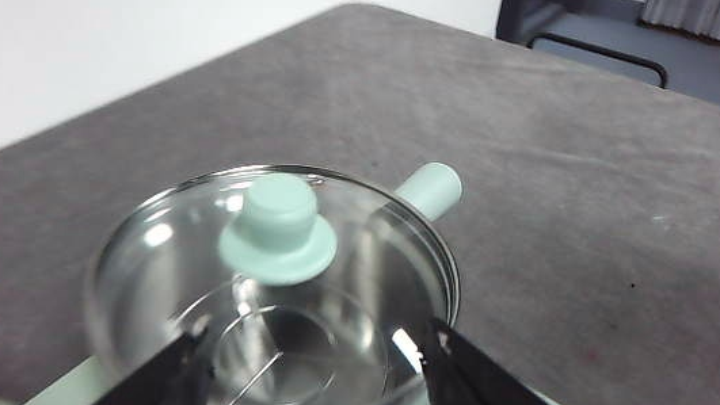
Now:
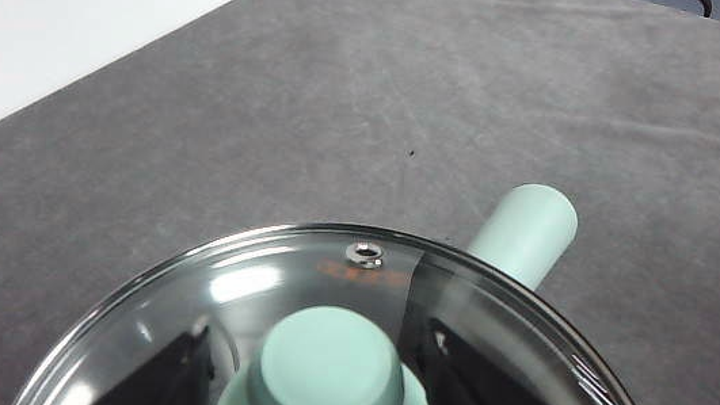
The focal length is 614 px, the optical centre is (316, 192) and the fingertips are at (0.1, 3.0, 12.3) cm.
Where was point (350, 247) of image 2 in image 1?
[306, 176]
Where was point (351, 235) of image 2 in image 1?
[308, 172]
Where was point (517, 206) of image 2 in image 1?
[423, 173]
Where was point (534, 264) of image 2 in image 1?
[428, 207]
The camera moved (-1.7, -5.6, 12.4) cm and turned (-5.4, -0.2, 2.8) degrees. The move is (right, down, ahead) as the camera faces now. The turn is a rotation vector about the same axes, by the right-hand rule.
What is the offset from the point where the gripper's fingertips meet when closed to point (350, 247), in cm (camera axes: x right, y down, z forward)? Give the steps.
Same point in image 1: (306, 176)
Lens distortion: small
Without the rotation = (306, 176) rotated by (5.4, 0.2, -2.8) degrees = (306, 118)
Parallax in y = 118 - 247 = -129 px
Pixels from centre = 118 - 192 = -74 px
Depth = (focal length * move down - pixels from centre * move ahead) / parallax = (614 * (-5.6) - (-74) * 12.4) / (-129) = (-3438.4 - (-917.6)) / (-129) = -2520.8 / (-129) = 19.5 cm
Right of the camera = (x - centre x) * depth / focal length = (350 - 316) * 19.5 / 614 = 1.1 cm
Down from the camera = (y - centre y) * depth / focal length = (247 - 192) * 19.5 / 614 = 1.7 cm
From the fingertips = (right, down, depth) - fingertips = (1.1, 1.7, 19.5) - (0.1, 3.0, 12.3) = (1.0, -1.3, 7.2) cm
Between the fingers? no
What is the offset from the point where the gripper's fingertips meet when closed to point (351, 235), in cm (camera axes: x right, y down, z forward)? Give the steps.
Same point in image 1: (308, 172)
Lens distortion: small
Without the rotation = (308, 172) rotated by (5.4, 0.2, -2.8) degrees = (308, 114)
Parallax in y = 114 - 235 = -121 px
Pixels from centre = 114 - 192 = -78 px
Depth = (focal length * move down - pixels from centre * move ahead) / parallax = (614 * (-5.6) - (-78) * 12.4) / (-121) = (-3438.4 - (-967.2)) / (-121) = -2471.2 / (-121) = 20.4 cm
Right of the camera = (x - centre x) * depth / focal length = (351 - 316) * 20.4 / 614 = 1.2 cm
Down from the camera = (y - centre y) * depth / focal length = (235 - 192) * 20.4 / 614 = 1.4 cm
From the fingertips = (right, down, depth) - fingertips = (1.2, 1.4, 20.4) - (0.1, 3.0, 12.3) = (1.1, -1.6, 8.1) cm
Between the fingers? no
